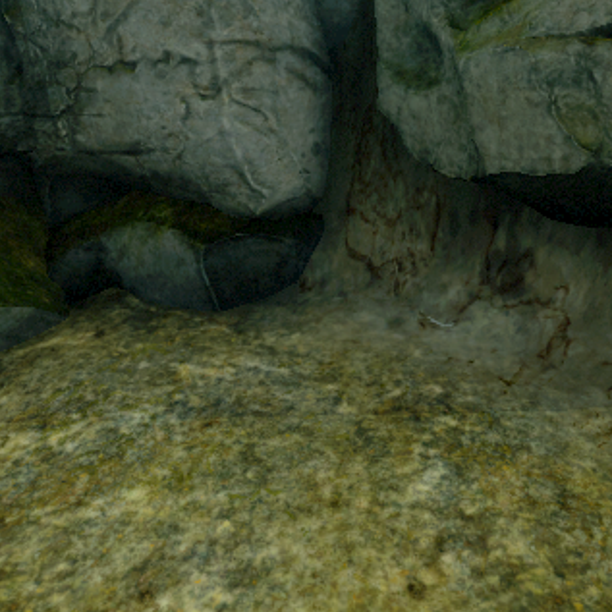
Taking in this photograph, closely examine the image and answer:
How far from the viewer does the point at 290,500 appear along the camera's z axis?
616 cm

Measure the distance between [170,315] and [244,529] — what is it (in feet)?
14.9

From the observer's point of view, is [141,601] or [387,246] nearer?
[141,601]

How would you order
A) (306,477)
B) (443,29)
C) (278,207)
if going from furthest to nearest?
1. (278,207)
2. (443,29)
3. (306,477)

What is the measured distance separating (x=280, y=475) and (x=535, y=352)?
12.0 ft

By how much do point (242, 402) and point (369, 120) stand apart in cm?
506

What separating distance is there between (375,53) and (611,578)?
308 inches

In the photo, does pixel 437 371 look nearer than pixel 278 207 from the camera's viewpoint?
Yes

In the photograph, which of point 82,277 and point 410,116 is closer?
point 410,116

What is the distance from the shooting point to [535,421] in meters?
6.87

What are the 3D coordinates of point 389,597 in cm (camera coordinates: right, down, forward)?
(66, 219, 518)

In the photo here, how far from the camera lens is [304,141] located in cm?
956

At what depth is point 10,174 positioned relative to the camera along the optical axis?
10534mm

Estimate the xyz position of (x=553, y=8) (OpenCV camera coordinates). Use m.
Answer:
(2.68, -3.21, 6.09)

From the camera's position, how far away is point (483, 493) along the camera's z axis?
6032 mm

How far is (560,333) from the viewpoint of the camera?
7.92m

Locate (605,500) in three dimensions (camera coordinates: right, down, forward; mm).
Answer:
(2735, 1716, 5819)

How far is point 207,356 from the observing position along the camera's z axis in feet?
28.2

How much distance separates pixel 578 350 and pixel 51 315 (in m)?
7.47

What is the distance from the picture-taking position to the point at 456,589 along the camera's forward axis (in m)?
5.18

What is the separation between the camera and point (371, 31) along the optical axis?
958 cm

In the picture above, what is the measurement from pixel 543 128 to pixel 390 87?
9.19 feet

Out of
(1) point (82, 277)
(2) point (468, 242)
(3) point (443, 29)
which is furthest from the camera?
(1) point (82, 277)
